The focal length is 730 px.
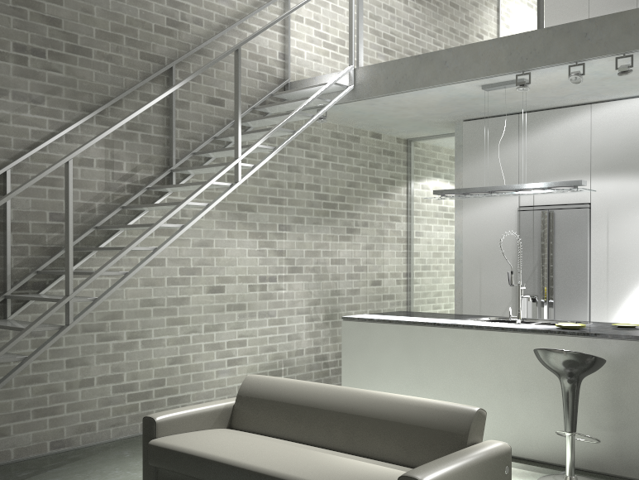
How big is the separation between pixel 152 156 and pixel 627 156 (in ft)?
14.1

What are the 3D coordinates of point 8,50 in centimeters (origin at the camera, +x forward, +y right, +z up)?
(552, -226, 138)

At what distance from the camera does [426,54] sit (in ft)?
21.2

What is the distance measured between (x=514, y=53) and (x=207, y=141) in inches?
110

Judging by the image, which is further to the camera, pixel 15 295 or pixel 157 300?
pixel 157 300

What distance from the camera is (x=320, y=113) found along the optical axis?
21.8 feet

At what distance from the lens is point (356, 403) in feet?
13.9

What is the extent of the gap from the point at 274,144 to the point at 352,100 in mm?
971

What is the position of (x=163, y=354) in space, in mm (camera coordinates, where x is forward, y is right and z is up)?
(6447, -1360, -1000)

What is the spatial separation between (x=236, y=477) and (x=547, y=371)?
250cm

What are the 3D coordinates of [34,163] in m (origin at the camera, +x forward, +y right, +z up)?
(5.64, -2.13, 0.57)

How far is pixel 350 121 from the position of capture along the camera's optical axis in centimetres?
808

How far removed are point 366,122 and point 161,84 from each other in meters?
2.52

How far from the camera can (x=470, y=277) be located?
7.81 metres

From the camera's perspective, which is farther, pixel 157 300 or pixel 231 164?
pixel 157 300

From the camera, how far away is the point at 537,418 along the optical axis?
524 centimetres

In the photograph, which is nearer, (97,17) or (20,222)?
(20,222)

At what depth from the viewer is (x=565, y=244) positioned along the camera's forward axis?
7049 millimetres

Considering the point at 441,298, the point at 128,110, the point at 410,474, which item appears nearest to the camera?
the point at 410,474

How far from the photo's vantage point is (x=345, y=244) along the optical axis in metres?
8.29

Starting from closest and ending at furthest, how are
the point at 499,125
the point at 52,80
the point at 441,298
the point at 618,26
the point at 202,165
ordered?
the point at 618,26 → the point at 52,80 → the point at 202,165 → the point at 499,125 → the point at 441,298

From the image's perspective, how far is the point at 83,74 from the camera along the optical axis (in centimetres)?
596

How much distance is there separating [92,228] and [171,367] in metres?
1.44
